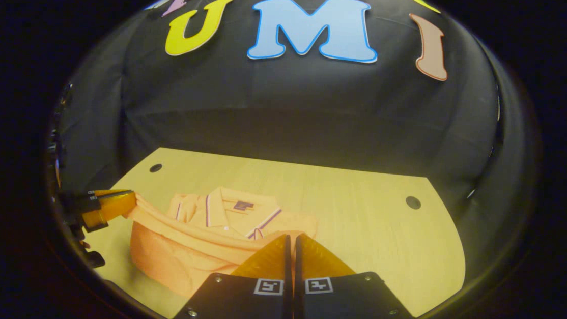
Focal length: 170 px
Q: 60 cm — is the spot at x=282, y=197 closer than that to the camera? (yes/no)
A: yes
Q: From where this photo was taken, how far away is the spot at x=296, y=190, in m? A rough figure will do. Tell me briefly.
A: The spot at x=296, y=190 appears at a camera distance of 0.40 m.
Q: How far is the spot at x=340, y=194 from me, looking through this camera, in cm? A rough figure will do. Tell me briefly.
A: The spot at x=340, y=194 sits 38 cm from the camera.
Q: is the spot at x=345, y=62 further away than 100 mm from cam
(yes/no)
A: yes
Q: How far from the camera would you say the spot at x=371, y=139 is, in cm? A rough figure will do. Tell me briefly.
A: The z-distance from the camera to the spot at x=371, y=139 is 43 cm.
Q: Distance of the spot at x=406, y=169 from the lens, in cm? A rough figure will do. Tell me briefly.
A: The spot at x=406, y=169 has a depth from the camera of 45 cm.
